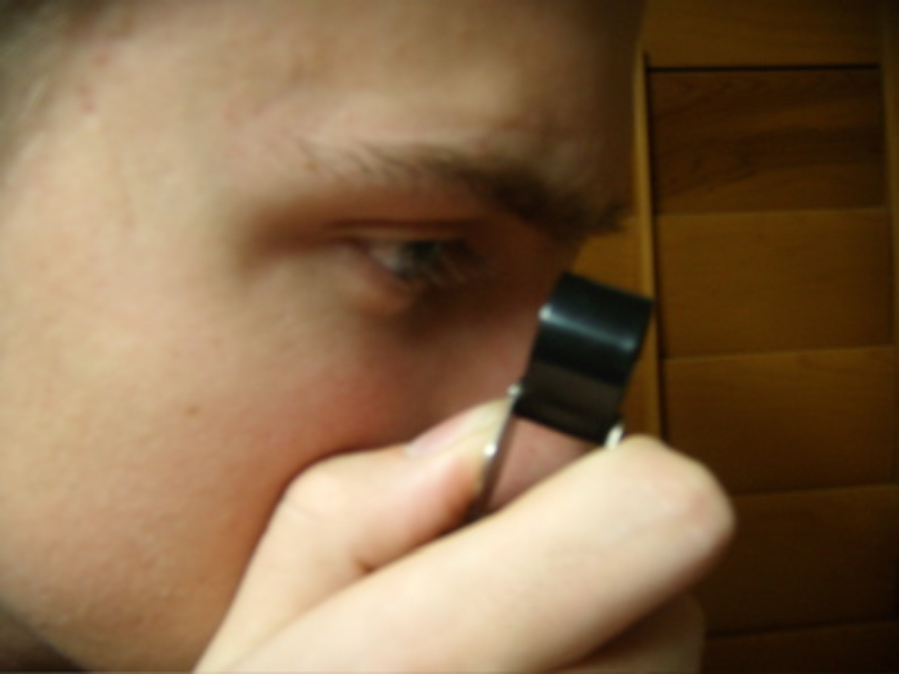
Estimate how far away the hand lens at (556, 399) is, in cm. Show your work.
Edges: (567, 273), (483, 515)
Real span ≈ 4.1 cm
Span in pixels = √((567 - 483)² + (515 - 273)²) = 256 px
Focal length ≈ 990 px
Depth = focal length × real span / span in pixels = 990 × 4.1 / 256 = 15.9 cm
